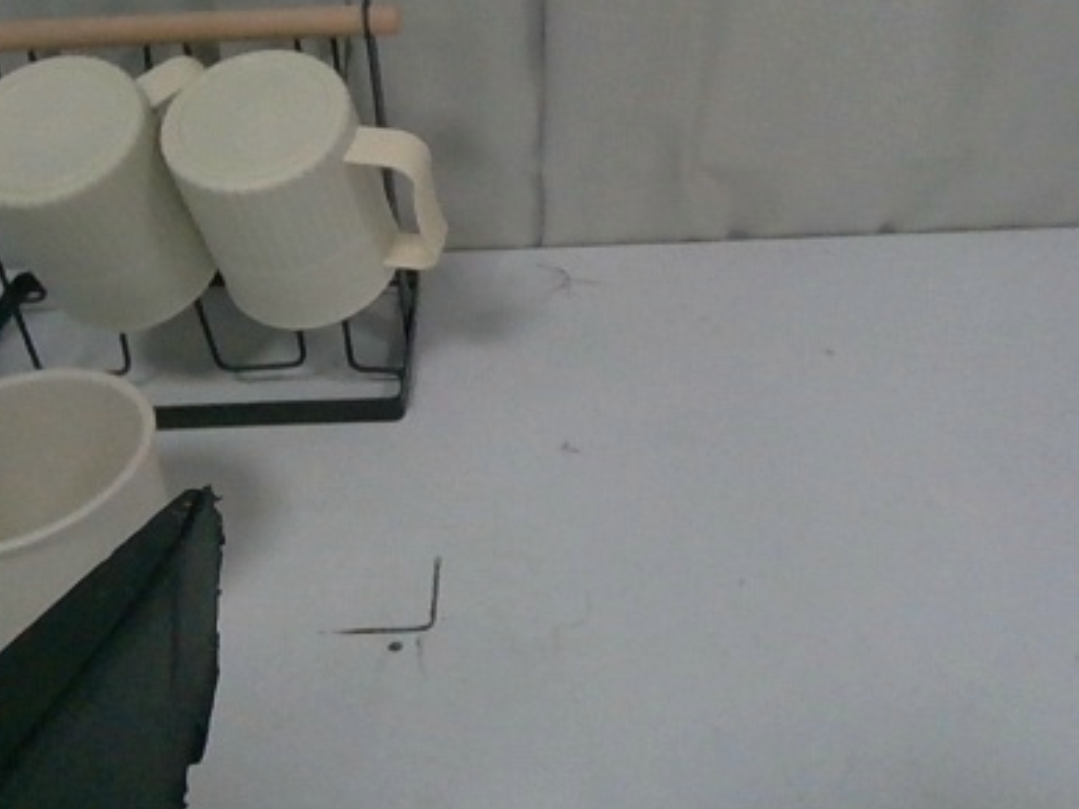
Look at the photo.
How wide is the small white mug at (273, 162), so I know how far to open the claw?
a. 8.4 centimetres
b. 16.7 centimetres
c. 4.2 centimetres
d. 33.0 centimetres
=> a
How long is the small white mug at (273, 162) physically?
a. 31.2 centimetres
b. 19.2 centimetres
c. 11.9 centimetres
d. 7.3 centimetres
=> c
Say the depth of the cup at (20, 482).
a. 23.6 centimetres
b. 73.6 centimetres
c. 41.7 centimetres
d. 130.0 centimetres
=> c
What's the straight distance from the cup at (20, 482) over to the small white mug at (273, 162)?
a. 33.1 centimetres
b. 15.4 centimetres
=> b
